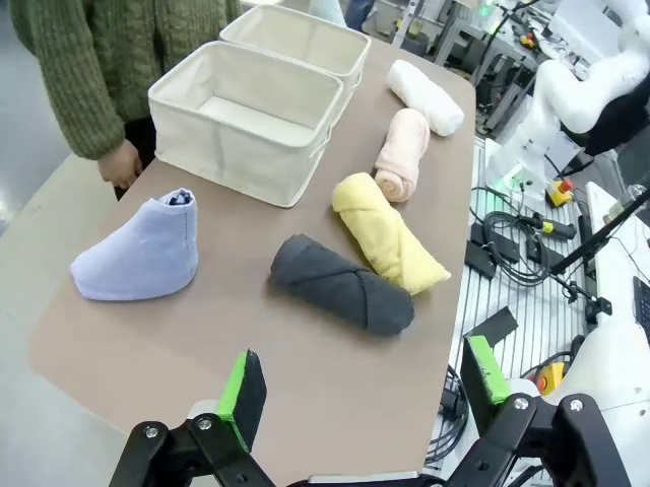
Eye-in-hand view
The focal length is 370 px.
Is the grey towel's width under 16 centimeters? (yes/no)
yes
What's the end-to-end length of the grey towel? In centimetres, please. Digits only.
20.4
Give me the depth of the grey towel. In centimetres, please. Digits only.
48.4
